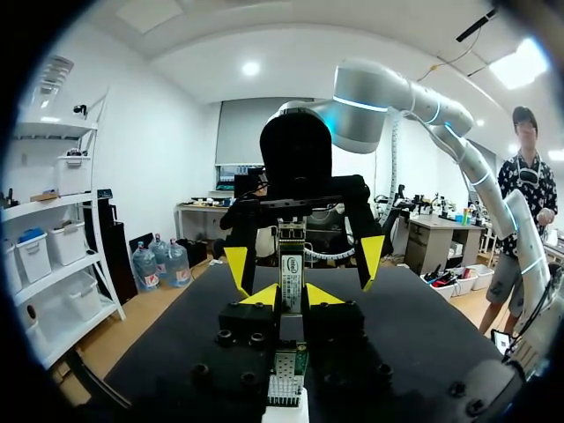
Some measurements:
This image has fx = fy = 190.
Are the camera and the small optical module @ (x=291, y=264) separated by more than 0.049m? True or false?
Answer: true
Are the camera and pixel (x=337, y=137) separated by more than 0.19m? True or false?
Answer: true
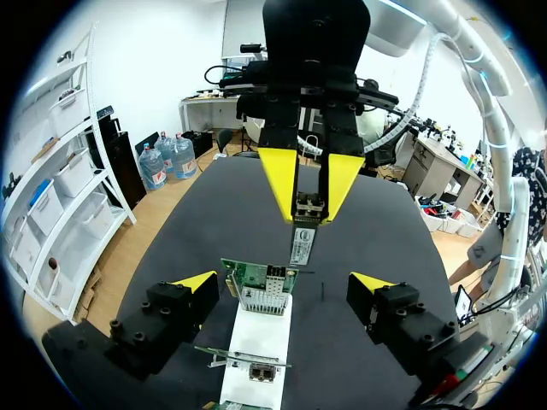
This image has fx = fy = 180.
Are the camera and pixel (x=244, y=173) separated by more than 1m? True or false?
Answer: false
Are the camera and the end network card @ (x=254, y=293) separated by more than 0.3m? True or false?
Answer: false
